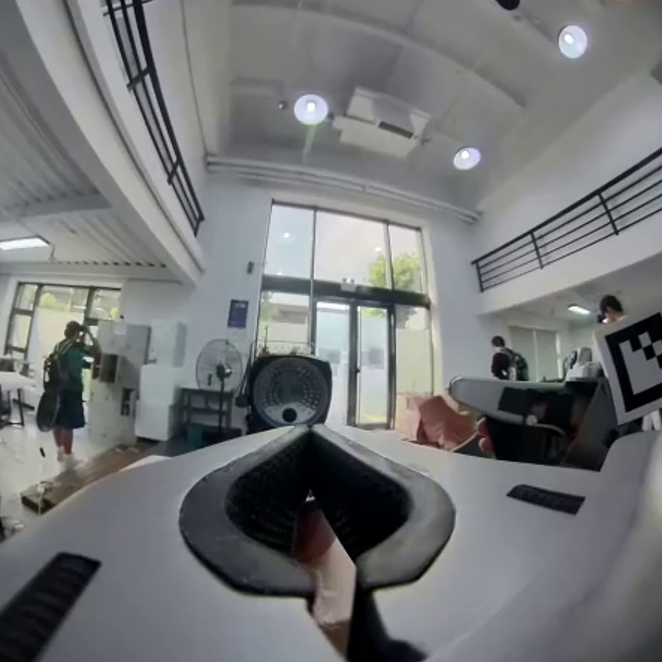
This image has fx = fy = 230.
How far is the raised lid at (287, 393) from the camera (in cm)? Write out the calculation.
Actual size ≈ 26.7 cm
Opposite edges: (245, 393), (331, 393)
Apparent size = 331 − 245 = 86 px
Distance = focal length × actual size ÷ apparent size = 230 × 26.7 ÷ 86 = 71.4 cm
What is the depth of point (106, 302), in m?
3.41
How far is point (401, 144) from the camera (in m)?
3.44
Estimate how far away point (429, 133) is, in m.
3.60
